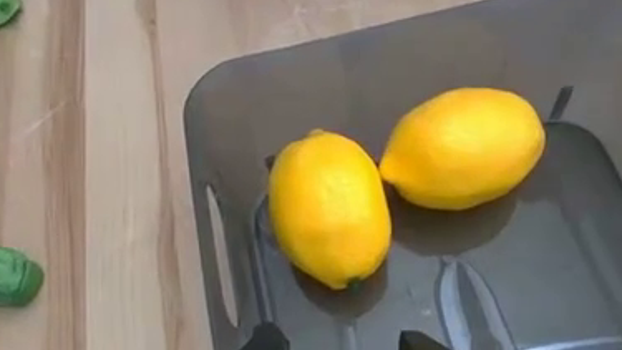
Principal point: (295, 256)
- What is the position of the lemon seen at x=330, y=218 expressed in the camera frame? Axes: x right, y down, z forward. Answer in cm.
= (1.2, -1.5, 20.9)
